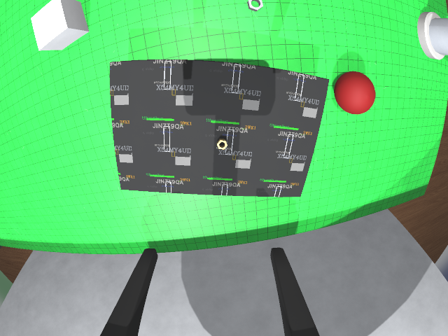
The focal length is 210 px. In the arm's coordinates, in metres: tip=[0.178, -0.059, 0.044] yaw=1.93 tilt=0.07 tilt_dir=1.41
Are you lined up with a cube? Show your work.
Cube: pixel (59, 24)
Where the gripper would land: (210, 162)
Gap right in the image ~ -0.162 m
Gap up in the image ~ 0.179 m
Image right, in the arm's axes = (cos(yaw), sin(yaw)) = (cos(1.93), sin(1.93)) = (-0.352, 0.936)
Image up, in the arm's axes = (-sin(yaw), cos(yaw)) = (-0.936, -0.352)
Move = gap right * image right + gap up * image up = -0.162 * (-0.352, 0.936) + 0.179 * (-0.936, -0.352) = (-0.111, -0.215) m
New position = tip + move = (0.178, -0.059) + (-0.111, -0.215) = (0.067, -0.274) m
Distance to move = sqrt((-0.111)**2 + (-0.215)**2) = 0.242 m
Lined up (within 0.02 m)? 0.242 >= 0.02, so no
